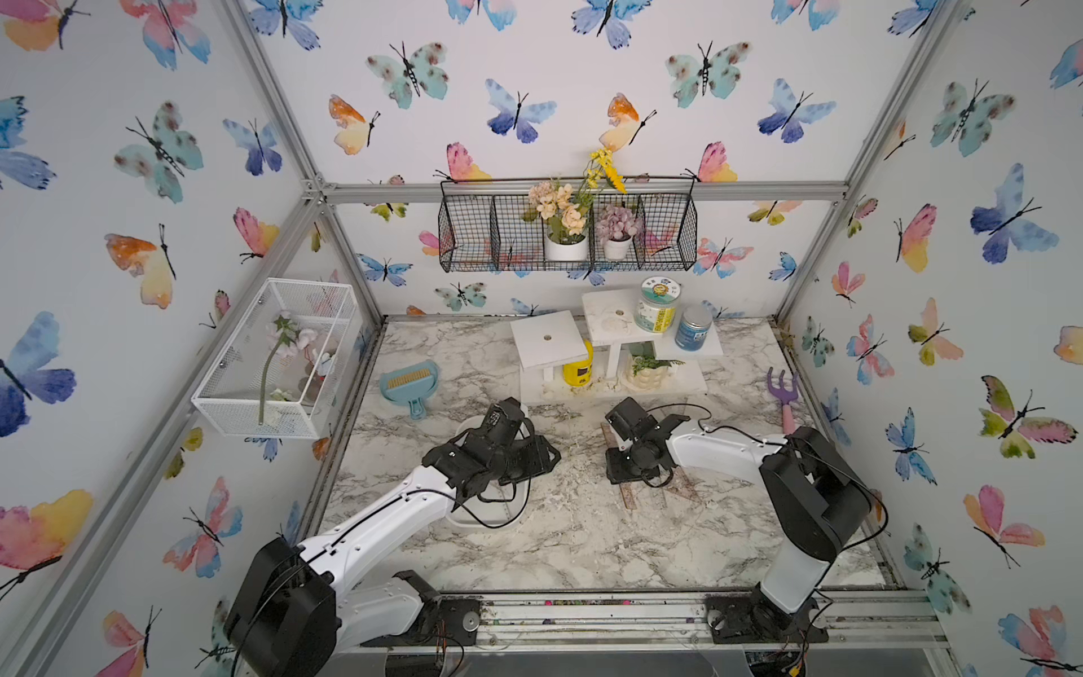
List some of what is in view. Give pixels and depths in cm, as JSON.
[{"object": "purple pink garden rake", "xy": [779, 390], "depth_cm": 108.1}, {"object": "cream bubble plant pot", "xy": [647, 373], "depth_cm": 100.2}, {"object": "sunflower seed jar", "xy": [656, 313], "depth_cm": 84.6}, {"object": "white pot beige flowers", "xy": [562, 244], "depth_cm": 92.3}, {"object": "yellow can", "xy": [577, 374], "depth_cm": 102.1}, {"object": "teal dustpan brush", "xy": [410, 384], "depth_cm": 107.1}]
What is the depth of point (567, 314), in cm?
102.7
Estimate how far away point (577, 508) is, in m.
0.891
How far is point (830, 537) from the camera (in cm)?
46.2
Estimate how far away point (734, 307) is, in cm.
124.2
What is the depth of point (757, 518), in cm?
87.5
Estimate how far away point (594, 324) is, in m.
0.912
